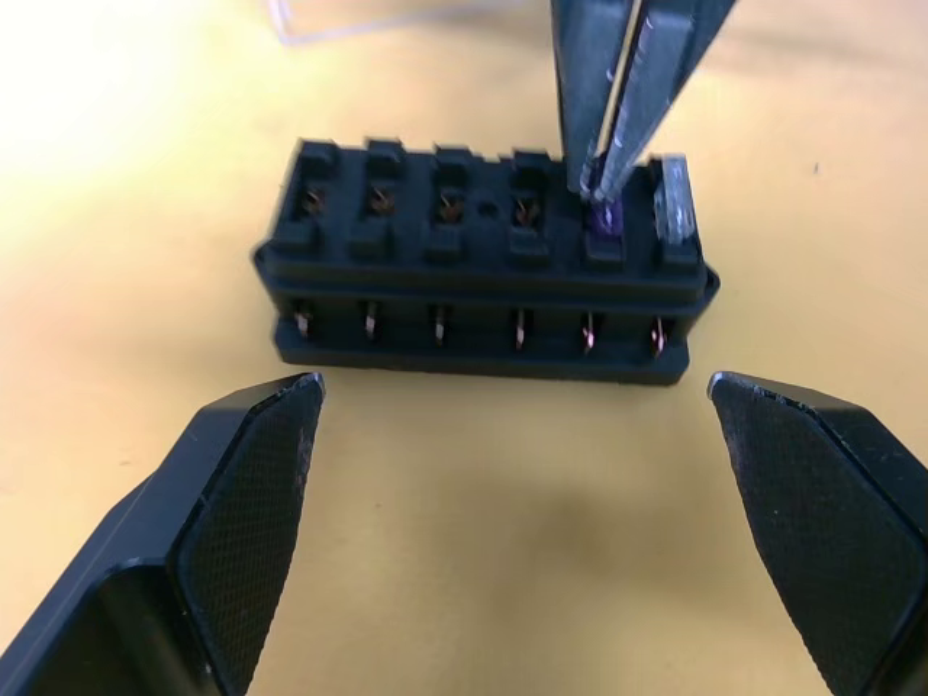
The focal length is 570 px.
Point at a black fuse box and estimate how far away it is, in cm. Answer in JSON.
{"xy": [450, 260], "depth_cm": 11.1}
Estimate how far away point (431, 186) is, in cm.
12.4
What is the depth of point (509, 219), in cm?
11.7
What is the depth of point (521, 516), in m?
0.112
